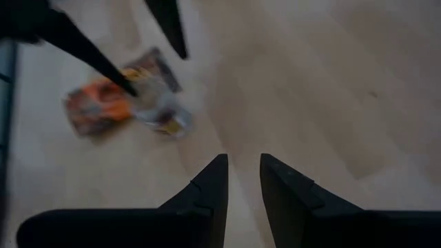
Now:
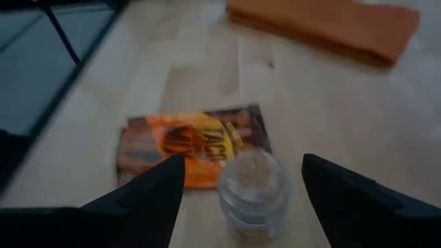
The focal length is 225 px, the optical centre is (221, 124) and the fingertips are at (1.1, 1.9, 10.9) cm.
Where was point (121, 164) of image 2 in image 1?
[77, 121]
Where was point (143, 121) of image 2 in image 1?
[79, 90]
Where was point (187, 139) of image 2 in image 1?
[114, 89]
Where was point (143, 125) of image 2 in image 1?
[80, 93]
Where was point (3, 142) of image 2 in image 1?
out of view
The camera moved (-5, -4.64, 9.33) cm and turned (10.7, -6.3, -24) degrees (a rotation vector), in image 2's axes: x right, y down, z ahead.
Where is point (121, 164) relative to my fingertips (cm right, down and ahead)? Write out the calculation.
Match in image 1: (77, 121)
Lens distortion: small
With the camera's turn undone = (77, 121) rotated by (-10.7, 6.3, 24) degrees = (114, 111)
Disparity in y = 111 - 164 = -53 px
Pixels from centre = 111 - 124 = -13 px
Depth = (focal length * move down - pixels from centre * move ahead) / disparity = (225 * (-4.64) - (-13) * 9.33) / (-53) = (-1044 - (-121.29)) / (-53) = -922.71 / (-53) = 17.4 cm
Right of the camera = (x - centre x) * depth / focal length = (121 - 221) * 17.4 / 225 = -7.7 cm
Down from the camera = (y - centre y) * depth / focal length = (164 - 124) * 17.4 / 225 = 3.1 cm
From the fingertips = (right, down, depth) - fingertips = (-7.7, 3.1, 17.4) - (1.1, 1.9, 10.9) = (-8.8, 1.2, 6.5) cm
Between the fingers? no
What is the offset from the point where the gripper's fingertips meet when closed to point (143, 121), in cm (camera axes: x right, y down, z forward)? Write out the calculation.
Match in image 1: (79, 90)
Lens distortion: small
With the camera's turn undone = (79, 90) rotated by (-10.7, 6.3, 24) degrees = (130, 87)
Disparity in y = 87 - 121 = -34 px
Pixels from centre = 87 - 124 = -37 px
Depth = (focal length * move down - pixels from centre * move ahead) / disparity = (225 * (-4.64) - (-37) * 9.33) / (-34) = (-1044 - (-345.21)) / (-34) = -698.79 / (-34) = 20.6 cm
Right of the camera = (x - centre x) * depth / focal length = (143 - 221) * 20.6 / 225 = -7.1 cm
Down from the camera = (y - centre y) * depth / focal length = (121 - 124) * 20.6 / 225 = -0.3 cm
From the fingertips = (right, down, depth) - fingertips = (-7.1, -0.3, 20.6) - (1.1, 1.9, 10.9) = (-8.2, -2.2, 9.7) cm
Between the fingers? no
